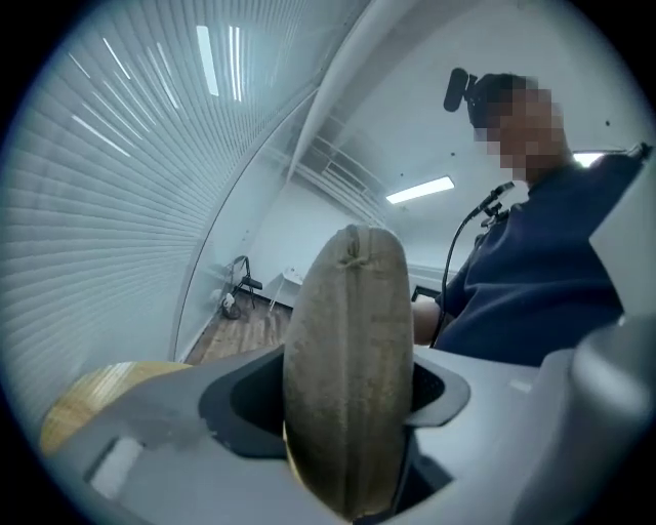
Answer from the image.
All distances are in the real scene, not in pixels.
[request] What's the length of the vector from pixel [296, 137] to pixel [305, 177]? Reply in plain English.
[reply] The distance is about 1.41 m.
[request] What's the camera's distance to pixel [296, 137]? Reply in plain English.
[reply] Maybe 1.40 m.
[request] What's the camera depth reading for pixel [311, 231]? Reply in plain English.
[reply] Close to 3.30 m.
[request] So which is further, pixel [454, 191] or pixel [446, 143]? Reply in plain English.
[reply] Pixel [454, 191] is further.
